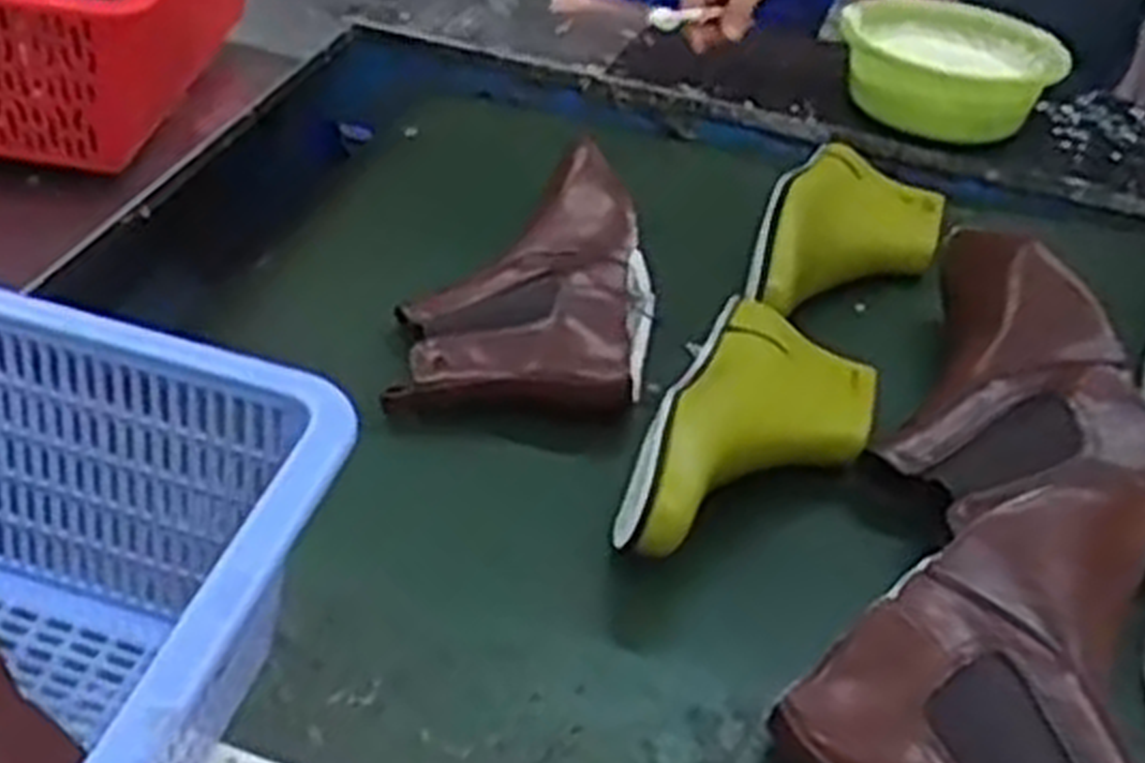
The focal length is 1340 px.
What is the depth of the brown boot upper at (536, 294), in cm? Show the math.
Edge pixels: (583, 137), (583, 414)
Physical span ≈ 18.8 cm
Apparent span = 414 - 137 = 277 px
Distance = focal length * physical span / apparent span = 1340 * 18.8 / 277 = 90.9 cm
